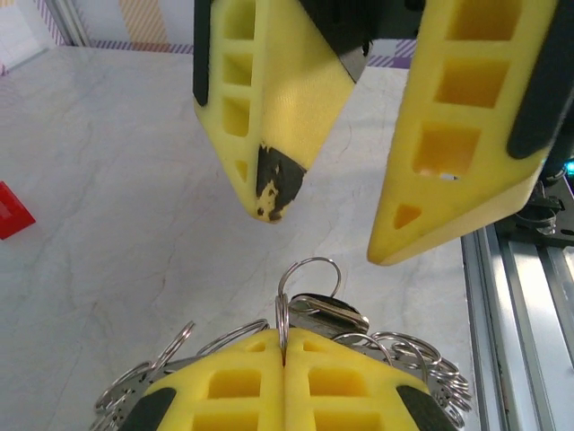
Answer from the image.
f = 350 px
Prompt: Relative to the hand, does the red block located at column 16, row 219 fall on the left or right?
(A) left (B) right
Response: (A)

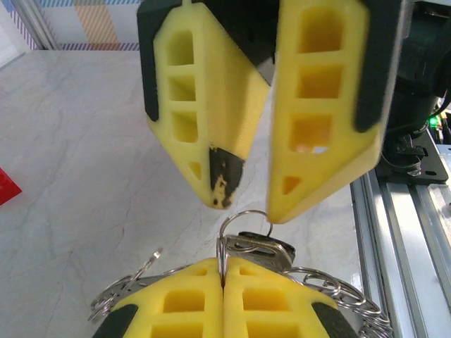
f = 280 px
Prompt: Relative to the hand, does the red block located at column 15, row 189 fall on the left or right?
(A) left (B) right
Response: (A)

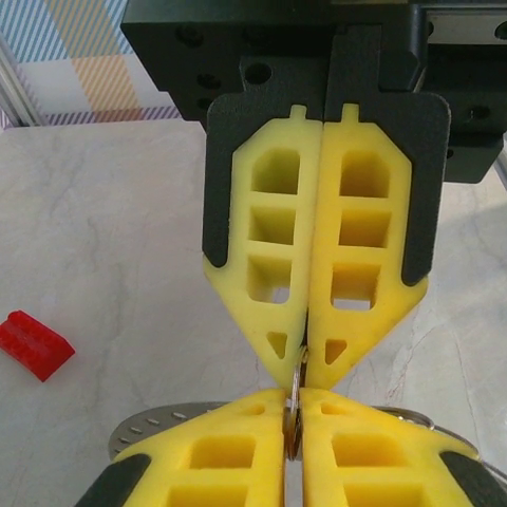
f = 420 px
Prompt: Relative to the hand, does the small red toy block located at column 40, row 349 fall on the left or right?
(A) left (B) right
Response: (A)

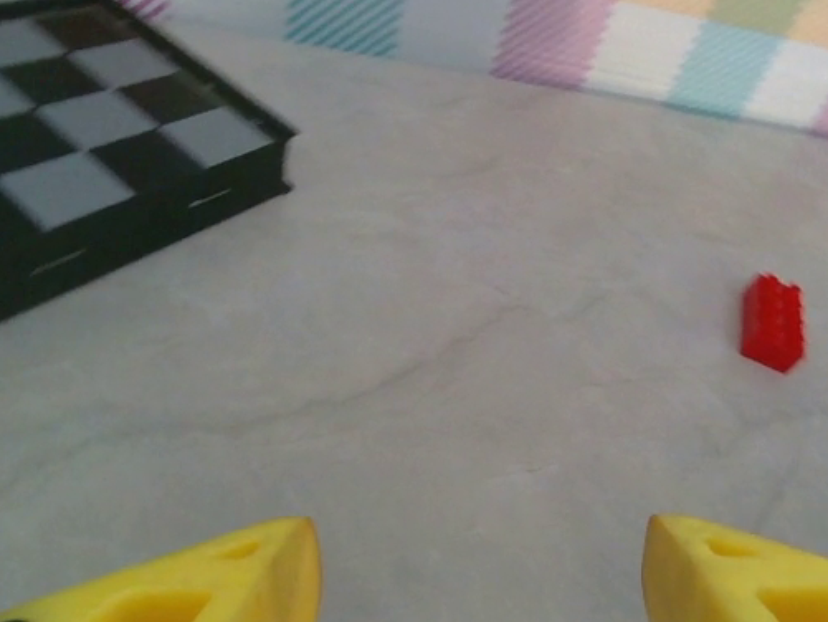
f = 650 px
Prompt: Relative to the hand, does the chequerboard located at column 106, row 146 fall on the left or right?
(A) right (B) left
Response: (B)

